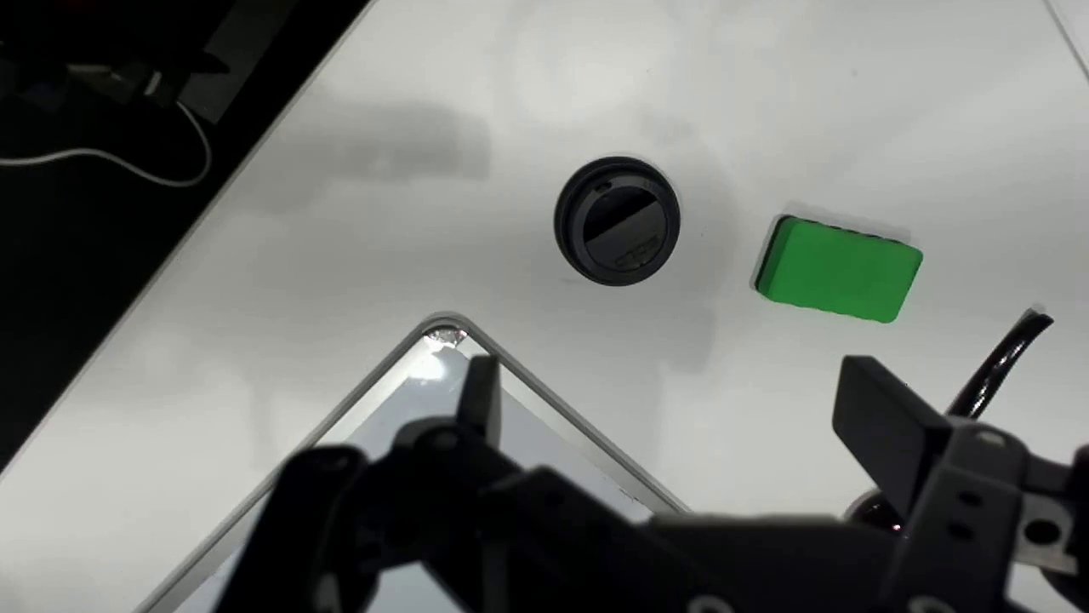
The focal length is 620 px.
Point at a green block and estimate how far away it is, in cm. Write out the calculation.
Position in the image: (842, 271)
Edges: (829, 311), (848, 229)
Size in pixels = √((848 - 829)² + (311 - 229)²) = 84 px
Real size ≈ 5.5 cm
Distance = focal length × real size / size in pixels = 620 × 5.5 / 84 = 40.6 cm
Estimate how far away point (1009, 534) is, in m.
0.084
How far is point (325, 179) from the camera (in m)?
0.352
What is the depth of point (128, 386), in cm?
37.4
